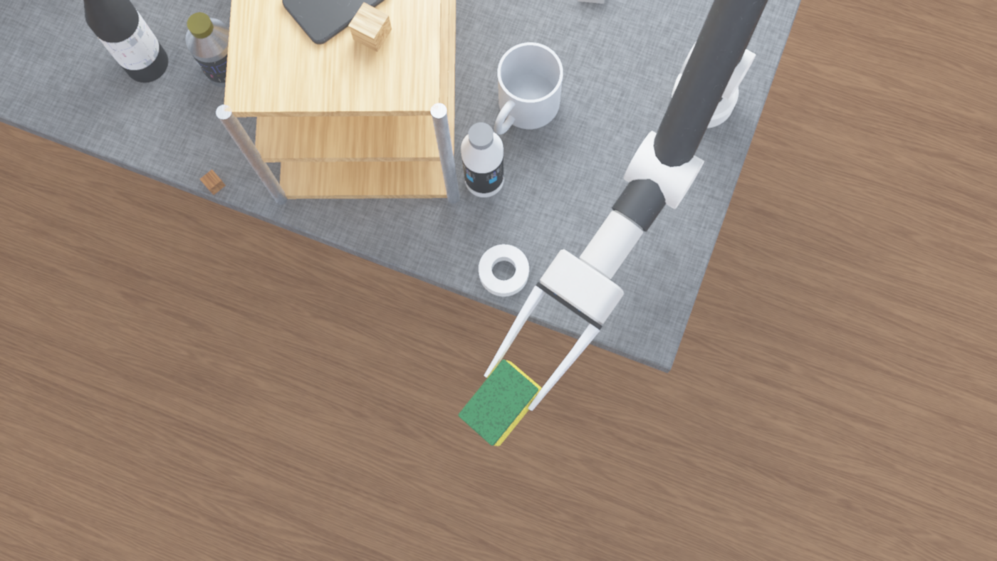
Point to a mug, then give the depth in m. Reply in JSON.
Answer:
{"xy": [528, 82], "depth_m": 1.408}

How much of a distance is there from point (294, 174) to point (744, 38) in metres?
0.613

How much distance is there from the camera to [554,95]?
132.5cm

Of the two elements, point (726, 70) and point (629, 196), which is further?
point (629, 196)

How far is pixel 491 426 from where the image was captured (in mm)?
1192

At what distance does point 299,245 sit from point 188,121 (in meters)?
0.763

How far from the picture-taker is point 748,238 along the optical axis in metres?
2.145

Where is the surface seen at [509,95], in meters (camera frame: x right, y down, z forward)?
(0.014, -0.234, 1.315)

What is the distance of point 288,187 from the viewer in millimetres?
1365

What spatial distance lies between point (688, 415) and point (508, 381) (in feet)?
3.106

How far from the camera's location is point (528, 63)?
1383 millimetres

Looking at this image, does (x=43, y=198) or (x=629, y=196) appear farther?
(x=43, y=198)

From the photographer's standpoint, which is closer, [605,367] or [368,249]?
[368,249]

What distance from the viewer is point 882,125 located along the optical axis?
7.228ft

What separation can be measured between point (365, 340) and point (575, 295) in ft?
3.254

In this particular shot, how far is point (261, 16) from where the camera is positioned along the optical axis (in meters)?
1.130

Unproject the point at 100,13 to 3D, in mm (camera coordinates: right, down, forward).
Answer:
(-483, -324, 1259)

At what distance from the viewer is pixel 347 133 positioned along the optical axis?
123.8 cm

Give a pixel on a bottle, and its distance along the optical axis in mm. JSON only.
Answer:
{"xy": [209, 46], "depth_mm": 1321}
